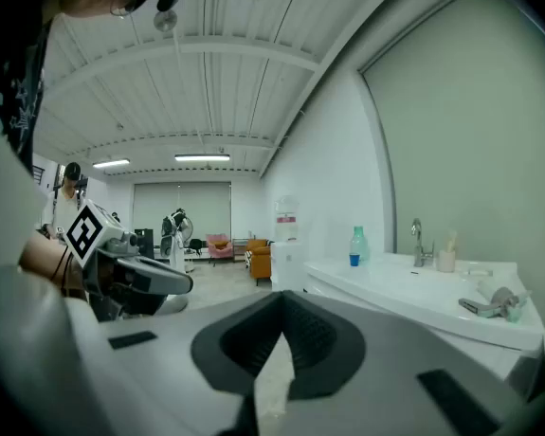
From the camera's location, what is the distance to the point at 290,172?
8.035 feet

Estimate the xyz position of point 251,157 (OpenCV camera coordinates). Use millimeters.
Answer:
(-583, -1658, 3768)

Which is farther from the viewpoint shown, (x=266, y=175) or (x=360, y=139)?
(x=266, y=175)

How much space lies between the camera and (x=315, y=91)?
1528mm

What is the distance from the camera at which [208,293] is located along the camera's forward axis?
2.073 m

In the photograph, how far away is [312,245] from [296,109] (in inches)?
76.90

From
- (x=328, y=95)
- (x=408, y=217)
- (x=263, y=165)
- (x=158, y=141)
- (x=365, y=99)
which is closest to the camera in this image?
(x=408, y=217)

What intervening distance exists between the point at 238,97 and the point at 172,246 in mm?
2889

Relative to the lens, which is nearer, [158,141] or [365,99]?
[365,99]

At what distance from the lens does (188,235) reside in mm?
3719

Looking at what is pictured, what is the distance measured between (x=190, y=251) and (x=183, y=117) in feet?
11.483

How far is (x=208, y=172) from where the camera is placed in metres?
4.411

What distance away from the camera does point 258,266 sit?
2.411 meters

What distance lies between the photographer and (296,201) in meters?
1.514

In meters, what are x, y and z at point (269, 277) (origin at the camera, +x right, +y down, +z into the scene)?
(-0.058, 1.094, 2.527)

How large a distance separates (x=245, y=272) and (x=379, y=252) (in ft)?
9.571

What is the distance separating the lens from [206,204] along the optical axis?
4457 millimetres

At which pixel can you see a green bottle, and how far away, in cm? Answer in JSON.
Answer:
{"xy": [357, 244], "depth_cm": 87.0}
